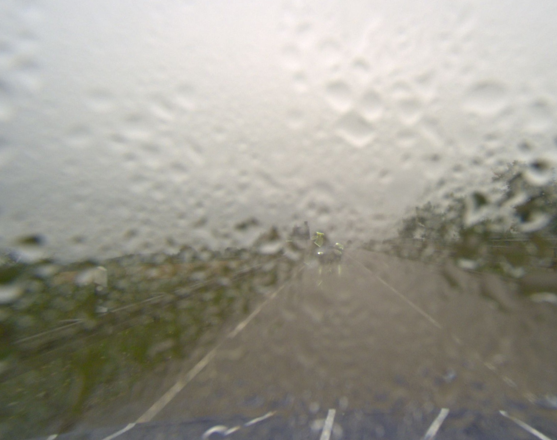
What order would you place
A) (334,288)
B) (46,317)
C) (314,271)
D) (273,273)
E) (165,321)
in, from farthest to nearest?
(314,271) → (273,273) → (334,288) → (46,317) → (165,321)

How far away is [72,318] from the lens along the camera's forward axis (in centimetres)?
812

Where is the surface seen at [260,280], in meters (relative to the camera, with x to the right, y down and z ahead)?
(-0.58, 2.34, 13.00)

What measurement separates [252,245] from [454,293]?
49.9 metres

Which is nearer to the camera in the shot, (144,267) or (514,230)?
(144,267)

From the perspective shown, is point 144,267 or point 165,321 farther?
point 144,267

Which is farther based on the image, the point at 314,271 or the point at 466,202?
the point at 466,202

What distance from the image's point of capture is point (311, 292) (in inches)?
415

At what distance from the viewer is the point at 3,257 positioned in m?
10.6

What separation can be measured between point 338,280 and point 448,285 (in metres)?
4.40

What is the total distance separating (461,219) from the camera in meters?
30.2

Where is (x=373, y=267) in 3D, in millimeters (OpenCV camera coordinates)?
(5544, 2745, 18435)

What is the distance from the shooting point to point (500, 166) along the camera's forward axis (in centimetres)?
1921

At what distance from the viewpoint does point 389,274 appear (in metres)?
14.1

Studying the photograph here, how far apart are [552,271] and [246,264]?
107 ft

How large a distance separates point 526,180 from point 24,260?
909 inches

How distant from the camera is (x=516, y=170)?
1855 centimetres

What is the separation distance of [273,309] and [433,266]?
12531 millimetres

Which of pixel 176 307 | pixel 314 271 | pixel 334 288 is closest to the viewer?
pixel 176 307

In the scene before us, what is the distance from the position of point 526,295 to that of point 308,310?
695 cm

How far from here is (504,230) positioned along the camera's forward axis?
24925mm

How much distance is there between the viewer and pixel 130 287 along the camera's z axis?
1090 centimetres

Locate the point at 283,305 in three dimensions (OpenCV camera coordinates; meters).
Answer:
(0.19, 2.24, 8.71)
